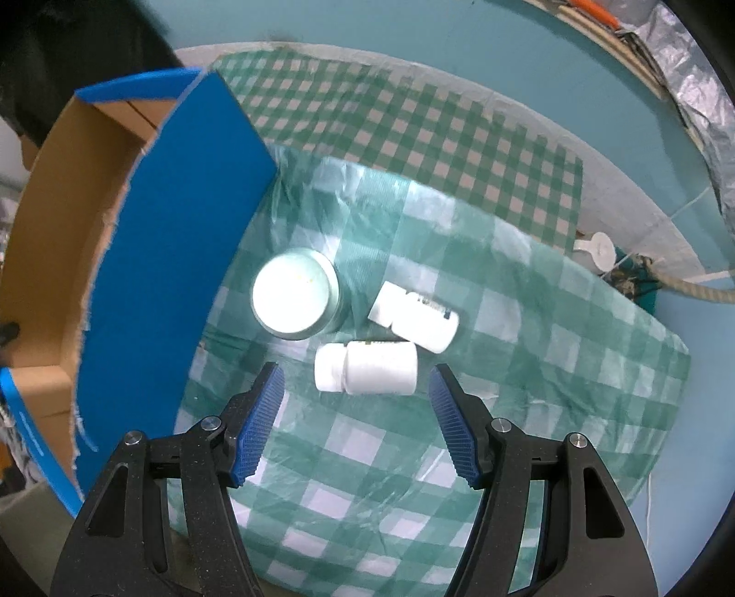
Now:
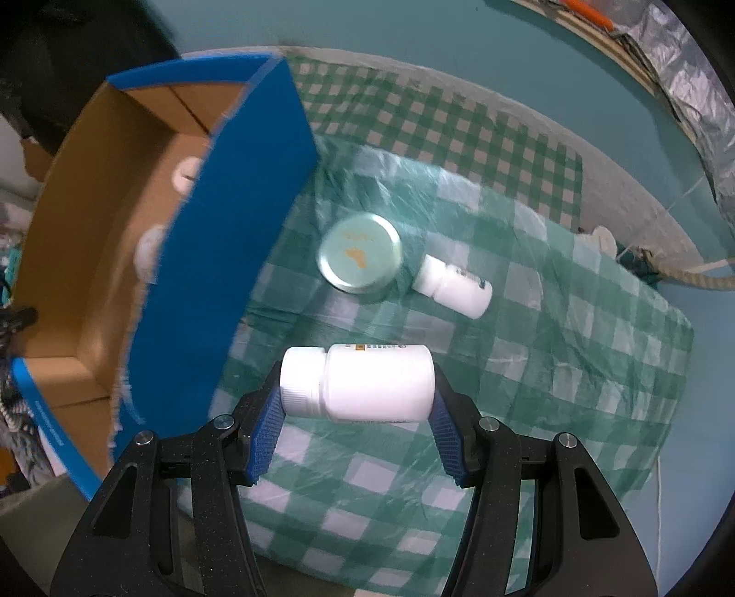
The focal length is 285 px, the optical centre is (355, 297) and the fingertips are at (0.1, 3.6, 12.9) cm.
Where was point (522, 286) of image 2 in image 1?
[498, 317]
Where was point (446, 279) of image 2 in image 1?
[405, 309]
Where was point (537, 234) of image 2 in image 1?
[519, 257]
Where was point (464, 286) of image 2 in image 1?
[426, 316]
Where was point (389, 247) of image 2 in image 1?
[325, 282]
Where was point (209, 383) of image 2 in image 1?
[172, 402]
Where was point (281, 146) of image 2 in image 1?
[225, 166]
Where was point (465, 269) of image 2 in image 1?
[430, 298]
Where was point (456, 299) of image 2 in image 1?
[417, 331]
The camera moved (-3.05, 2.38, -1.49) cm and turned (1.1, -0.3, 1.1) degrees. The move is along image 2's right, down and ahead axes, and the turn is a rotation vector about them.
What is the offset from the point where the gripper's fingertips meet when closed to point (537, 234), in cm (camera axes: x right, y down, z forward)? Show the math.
In image 1: (519, 257)
Lens distortion: too large to triangulate
Depth: about 19.8 cm
Right of the camera: about 15.2 cm
Down from the camera: about -5.3 cm
Offset = (right, down, depth) - fingertips = (15.2, -5.3, 19.8) - (0.1, 3.6, 12.9) = (15.1, -8.9, 6.9) cm
Is that point where the fingertips would close? no
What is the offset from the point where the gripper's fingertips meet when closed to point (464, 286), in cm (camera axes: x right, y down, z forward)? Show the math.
In image 1: (426, 316)
Lens distortion: too large to triangulate
Depth: about 17.5 cm
Right of the camera: about 7.0 cm
Down from the camera: about -0.7 cm
Offset = (right, down, depth) - fingertips = (7.0, -0.7, 17.5) - (0.1, 3.6, 12.9) = (6.9, -4.3, 4.6) cm
Is that point where the fingertips would close? no
